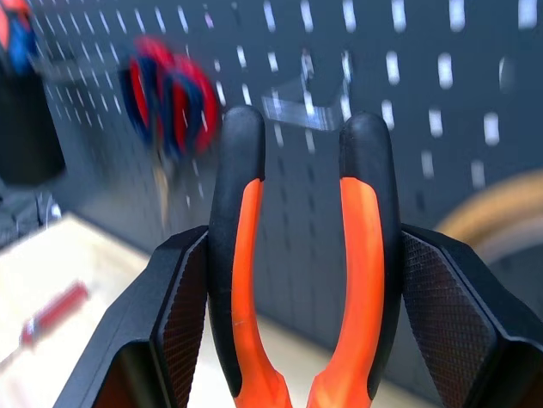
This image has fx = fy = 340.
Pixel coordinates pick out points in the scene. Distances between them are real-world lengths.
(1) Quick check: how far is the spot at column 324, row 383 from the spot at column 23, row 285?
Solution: 51.8 cm
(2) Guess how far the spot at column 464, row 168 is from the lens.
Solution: 16.5 cm
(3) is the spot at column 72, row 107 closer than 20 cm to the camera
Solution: no
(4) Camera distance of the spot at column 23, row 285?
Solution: 45.3 cm
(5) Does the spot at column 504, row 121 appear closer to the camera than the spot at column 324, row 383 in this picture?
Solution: no
